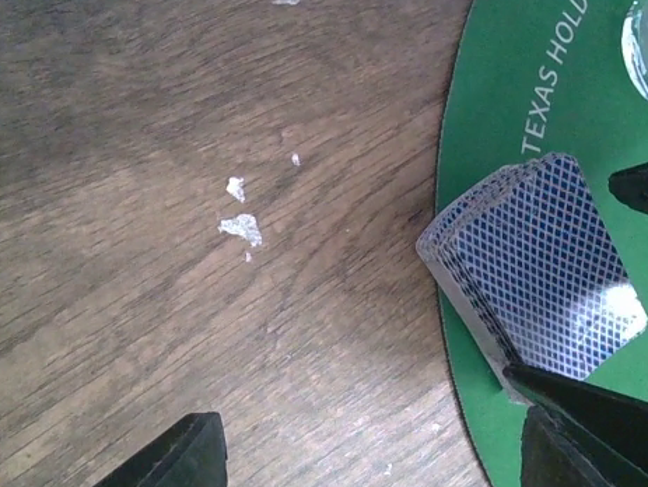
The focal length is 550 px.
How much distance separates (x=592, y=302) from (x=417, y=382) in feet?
0.254

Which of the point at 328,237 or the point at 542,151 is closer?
the point at 328,237

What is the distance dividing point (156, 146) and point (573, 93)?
0.617 ft

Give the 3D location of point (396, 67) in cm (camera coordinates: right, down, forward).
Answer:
(3.0, -7.2, 22.2)

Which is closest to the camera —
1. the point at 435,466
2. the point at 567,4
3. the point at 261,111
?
the point at 261,111

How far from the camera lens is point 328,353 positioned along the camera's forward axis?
21.2 cm

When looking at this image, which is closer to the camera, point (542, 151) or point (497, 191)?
point (497, 191)

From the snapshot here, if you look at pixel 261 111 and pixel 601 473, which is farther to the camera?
pixel 261 111

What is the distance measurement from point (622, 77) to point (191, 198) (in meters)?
0.215

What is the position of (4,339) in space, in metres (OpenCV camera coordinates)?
(-0.099, 0.030, 0.177)

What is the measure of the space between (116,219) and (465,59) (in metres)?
0.153

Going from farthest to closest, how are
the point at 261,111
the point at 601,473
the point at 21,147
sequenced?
1. the point at 261,111
2. the point at 21,147
3. the point at 601,473

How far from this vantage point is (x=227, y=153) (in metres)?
0.200

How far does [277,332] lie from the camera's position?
0.675ft

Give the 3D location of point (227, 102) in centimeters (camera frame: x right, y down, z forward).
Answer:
(-3.4, -5.0, 20.0)

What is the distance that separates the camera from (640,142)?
264 mm

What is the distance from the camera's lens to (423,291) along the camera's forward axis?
8.89 inches

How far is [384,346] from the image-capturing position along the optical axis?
22.0 cm

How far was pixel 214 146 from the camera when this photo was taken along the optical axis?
19.8 cm

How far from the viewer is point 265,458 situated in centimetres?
20.4

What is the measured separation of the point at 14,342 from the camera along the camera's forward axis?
17.8 cm

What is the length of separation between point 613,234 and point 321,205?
0.151 metres

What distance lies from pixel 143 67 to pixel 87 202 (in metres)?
0.049
